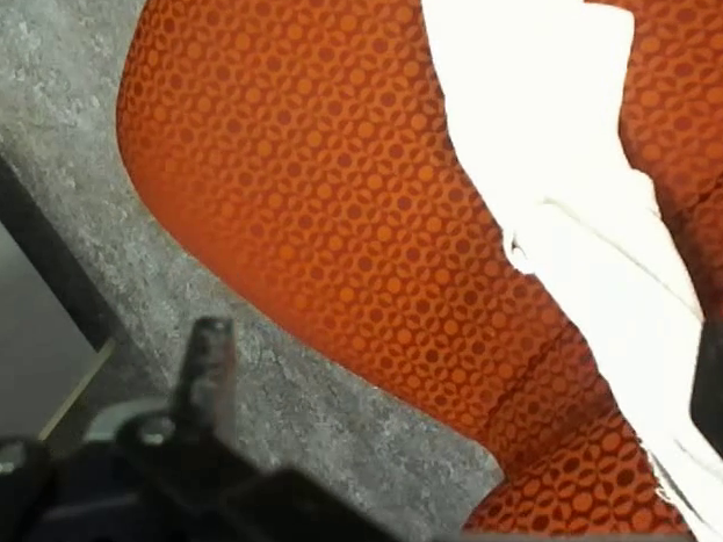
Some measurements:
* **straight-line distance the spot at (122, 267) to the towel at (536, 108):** 90 cm
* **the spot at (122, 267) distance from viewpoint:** 135 cm
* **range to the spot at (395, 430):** 139 cm
